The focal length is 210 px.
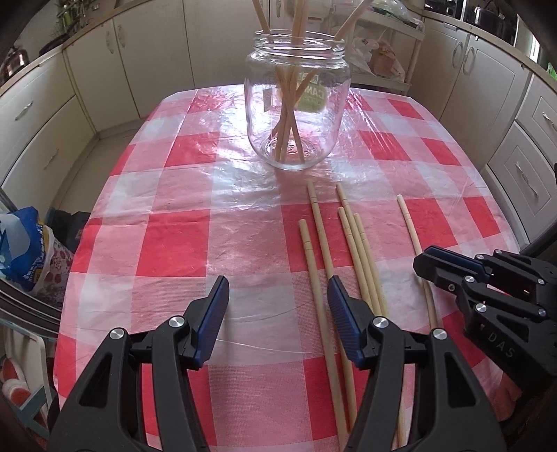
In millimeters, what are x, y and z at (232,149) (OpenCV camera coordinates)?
(-45, -78, 205)

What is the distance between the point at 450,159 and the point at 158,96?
1.226m

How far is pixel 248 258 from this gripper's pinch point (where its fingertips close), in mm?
26

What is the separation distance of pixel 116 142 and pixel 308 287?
4.465 ft

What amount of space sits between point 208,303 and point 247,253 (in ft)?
0.187

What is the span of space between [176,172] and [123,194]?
59 millimetres

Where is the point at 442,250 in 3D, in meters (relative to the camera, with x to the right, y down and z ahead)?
(0.124, 0.018, 0.124)

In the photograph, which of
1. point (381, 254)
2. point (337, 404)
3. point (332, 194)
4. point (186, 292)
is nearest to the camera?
point (337, 404)

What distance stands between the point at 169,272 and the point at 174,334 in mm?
75

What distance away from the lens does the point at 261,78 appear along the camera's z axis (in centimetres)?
11.8

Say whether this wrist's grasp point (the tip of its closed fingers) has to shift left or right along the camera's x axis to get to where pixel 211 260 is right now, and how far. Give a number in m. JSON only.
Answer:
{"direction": "left", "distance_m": 0.044}

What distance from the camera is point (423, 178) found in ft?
0.644

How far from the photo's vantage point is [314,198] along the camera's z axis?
0.174 metres

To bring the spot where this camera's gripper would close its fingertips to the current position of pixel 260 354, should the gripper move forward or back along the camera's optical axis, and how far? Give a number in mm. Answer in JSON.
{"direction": "back", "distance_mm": 22}

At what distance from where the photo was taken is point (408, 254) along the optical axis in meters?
0.147

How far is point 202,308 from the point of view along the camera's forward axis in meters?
0.089

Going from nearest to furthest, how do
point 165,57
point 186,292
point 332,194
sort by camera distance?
point 186,292 → point 332,194 → point 165,57

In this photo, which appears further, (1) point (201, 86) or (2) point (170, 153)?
(1) point (201, 86)

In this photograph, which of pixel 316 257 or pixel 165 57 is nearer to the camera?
pixel 316 257

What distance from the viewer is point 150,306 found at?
118 millimetres

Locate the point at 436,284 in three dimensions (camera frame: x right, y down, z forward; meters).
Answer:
(0.109, 0.040, 0.113)

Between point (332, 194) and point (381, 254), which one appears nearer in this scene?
point (381, 254)

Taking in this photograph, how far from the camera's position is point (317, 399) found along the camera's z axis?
0.093 metres

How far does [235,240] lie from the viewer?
150mm

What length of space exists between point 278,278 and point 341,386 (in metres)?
0.083

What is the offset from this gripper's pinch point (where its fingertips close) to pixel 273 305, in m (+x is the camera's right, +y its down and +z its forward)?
(-0.002, 0.014, -0.005)

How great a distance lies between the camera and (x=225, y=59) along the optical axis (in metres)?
0.754
